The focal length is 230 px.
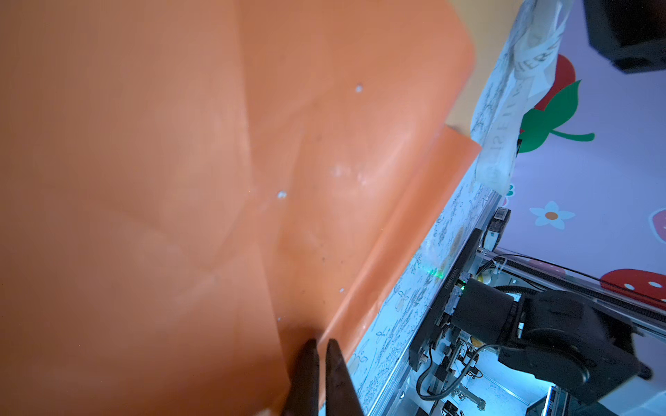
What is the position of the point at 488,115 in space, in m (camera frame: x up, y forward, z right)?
(0.075, 0.181, 0.129)

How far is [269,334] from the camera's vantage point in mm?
71

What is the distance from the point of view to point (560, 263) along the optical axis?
1.629ft

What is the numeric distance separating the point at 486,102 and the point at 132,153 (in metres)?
0.20

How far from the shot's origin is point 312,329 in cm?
8.9

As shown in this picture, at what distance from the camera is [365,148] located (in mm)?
65

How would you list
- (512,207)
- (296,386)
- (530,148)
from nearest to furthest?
(296,386), (530,148), (512,207)

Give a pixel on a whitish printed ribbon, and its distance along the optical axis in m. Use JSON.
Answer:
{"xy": [515, 90], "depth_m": 0.191}

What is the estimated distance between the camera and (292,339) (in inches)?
3.17

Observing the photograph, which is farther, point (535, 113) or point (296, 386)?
point (535, 113)

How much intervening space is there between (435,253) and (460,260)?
0.13 metres

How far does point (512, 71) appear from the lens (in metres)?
0.18

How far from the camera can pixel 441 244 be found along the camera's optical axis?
0.21 meters

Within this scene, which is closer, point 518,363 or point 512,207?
point 518,363

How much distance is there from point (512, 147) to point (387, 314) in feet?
0.56

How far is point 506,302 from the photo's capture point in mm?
269

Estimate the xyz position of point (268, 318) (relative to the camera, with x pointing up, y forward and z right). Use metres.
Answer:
(-0.028, 0.068, -0.016)

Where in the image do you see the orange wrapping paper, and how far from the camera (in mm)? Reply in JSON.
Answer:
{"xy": [180, 180], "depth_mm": 41}

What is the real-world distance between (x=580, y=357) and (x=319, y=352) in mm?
270
